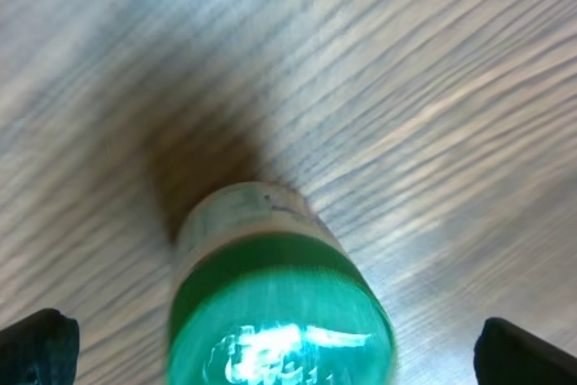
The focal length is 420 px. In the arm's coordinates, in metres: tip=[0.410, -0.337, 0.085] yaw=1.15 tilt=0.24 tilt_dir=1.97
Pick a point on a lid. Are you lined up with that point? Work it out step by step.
Lid: pixel (278, 310)
Spot straight below the gripper: (260, 305)
Error right in the image ≈ 0.005 m
Error up in the image ≈ -0.001 m
Image right, in the arm's axes = (cos(yaw), sin(yaw)) = (cos(1.15), sin(1.15)) = (0.408, 0.913)
Image up, in the arm's axes = (-sin(yaw), cos(yaw)) = (-0.913, 0.408)
Move = error right × image right + error up × image up = 0.005 × (0.408, 0.913) + (-0.001) × (-0.913, 0.408) = (0.003, 0.004) m
New position = tip + move = (0.410, -0.337) + (0.003, 0.004) = (0.413, -0.333) m
Distance to move = √(0.003² + 0.004²) = 0.005 m
Lined up (within 0.02 m)? 0.005 < 0.02, so yes
